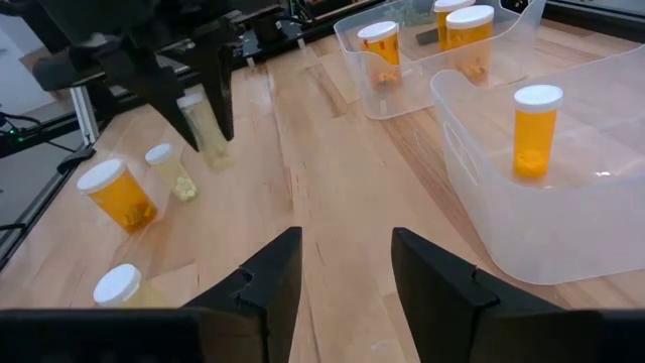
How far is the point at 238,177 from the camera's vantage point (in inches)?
14.17

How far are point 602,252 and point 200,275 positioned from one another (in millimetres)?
262

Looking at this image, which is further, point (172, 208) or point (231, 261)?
point (172, 208)

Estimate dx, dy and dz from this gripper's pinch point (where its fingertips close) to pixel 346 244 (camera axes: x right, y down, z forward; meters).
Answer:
(0.009, 0.027, 0.137)

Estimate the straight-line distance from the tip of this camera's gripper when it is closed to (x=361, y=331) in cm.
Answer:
11.0

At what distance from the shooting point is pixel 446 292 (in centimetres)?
7.0

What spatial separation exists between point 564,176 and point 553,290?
0.10 meters

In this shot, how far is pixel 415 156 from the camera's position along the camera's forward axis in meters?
0.30

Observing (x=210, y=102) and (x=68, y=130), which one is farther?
(x=68, y=130)

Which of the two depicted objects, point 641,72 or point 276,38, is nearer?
point 641,72

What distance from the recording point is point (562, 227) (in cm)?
15.4

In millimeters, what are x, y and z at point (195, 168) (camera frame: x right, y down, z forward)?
(-156, -18, 405)

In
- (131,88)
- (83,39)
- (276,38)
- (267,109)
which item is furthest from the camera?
(276,38)

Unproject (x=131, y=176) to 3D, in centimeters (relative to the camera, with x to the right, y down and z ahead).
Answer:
(-19.2, -0.7, 33.0)

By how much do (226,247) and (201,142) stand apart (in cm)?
9.2

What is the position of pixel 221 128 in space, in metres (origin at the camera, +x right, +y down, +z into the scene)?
(-0.076, -0.042, 0.252)

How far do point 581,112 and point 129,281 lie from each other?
35.7 cm

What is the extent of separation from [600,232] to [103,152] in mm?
629

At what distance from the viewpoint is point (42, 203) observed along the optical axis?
459 mm

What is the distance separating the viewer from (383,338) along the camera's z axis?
0.19 m

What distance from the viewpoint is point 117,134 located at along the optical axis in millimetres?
584

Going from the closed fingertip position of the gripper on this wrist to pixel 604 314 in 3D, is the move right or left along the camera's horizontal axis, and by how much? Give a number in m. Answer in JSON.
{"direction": "right", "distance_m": 0.022}

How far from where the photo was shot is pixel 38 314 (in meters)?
0.03

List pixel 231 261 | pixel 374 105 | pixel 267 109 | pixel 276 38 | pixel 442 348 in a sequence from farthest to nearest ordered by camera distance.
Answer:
pixel 276 38, pixel 267 109, pixel 374 105, pixel 231 261, pixel 442 348

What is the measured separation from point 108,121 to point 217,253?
535 mm

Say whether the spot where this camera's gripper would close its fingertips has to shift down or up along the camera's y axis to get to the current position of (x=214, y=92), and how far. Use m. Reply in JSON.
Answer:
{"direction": "up", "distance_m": 0.086}

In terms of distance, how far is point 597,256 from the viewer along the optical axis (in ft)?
0.52
